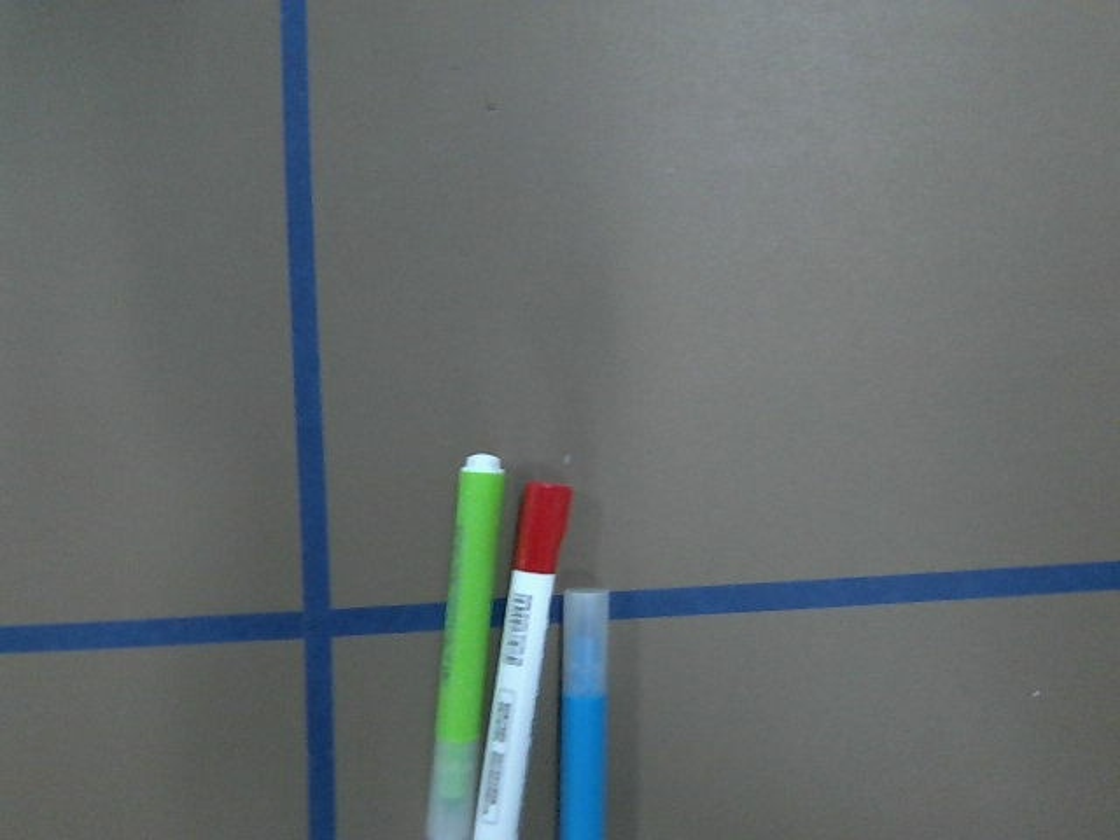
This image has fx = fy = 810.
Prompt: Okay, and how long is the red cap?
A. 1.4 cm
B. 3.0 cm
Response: B.

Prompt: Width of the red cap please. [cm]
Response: 1.7 cm

